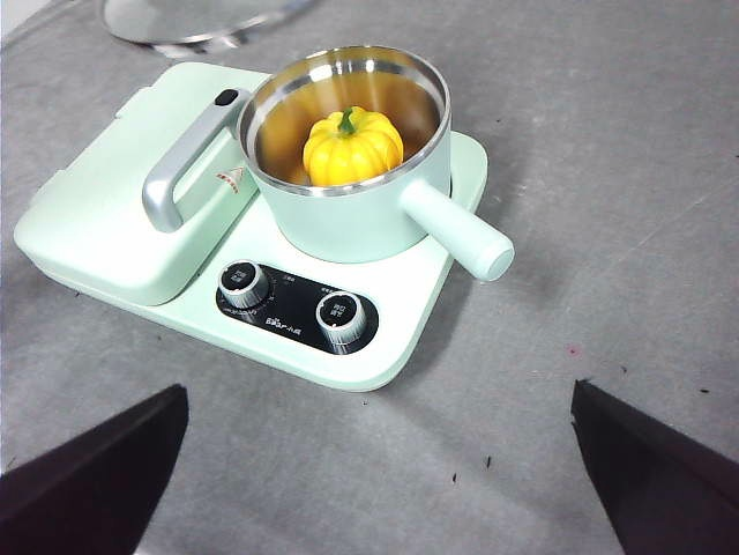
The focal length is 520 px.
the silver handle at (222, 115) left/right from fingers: Left by 12.7 cm.
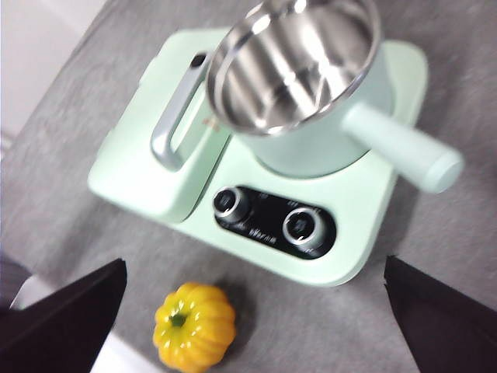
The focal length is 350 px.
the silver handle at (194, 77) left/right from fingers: Left by 6.3 cm.
